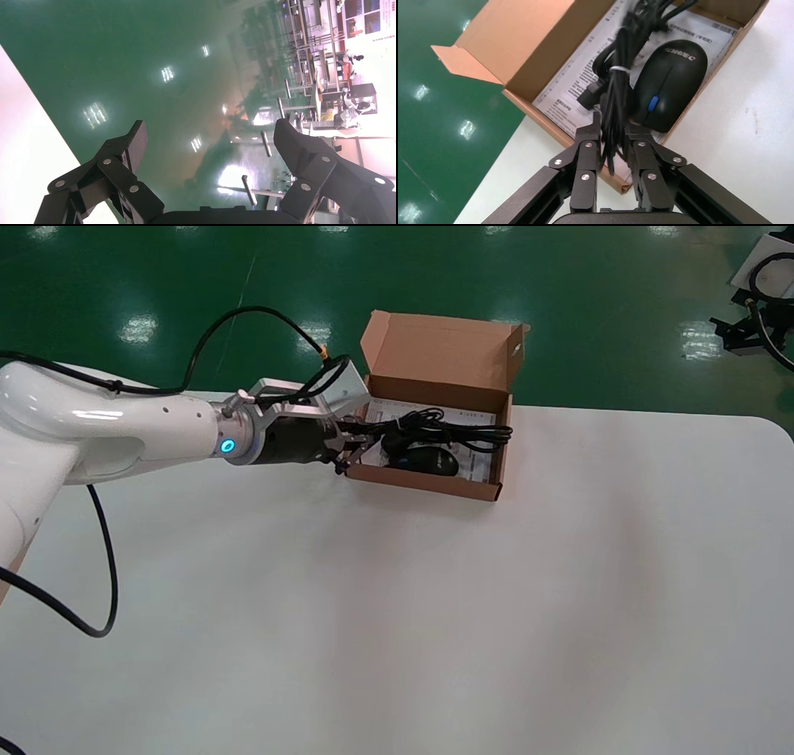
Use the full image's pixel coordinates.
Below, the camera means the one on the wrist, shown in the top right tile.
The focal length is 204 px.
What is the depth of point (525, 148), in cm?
26.2
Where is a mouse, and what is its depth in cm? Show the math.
Position in the image: (671, 88)
Opposite edges: (642, 69), (692, 96)
Apparent span = sqrt((692 - 642)**2 + (96 - 69)**2) = 57 px
Real span ~ 5.8 cm
Distance from the camera = focal length * real span / apparent span = 204 * 5.8 / 57 = 20.8 cm
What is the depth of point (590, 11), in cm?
26.8
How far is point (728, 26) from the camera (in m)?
0.235
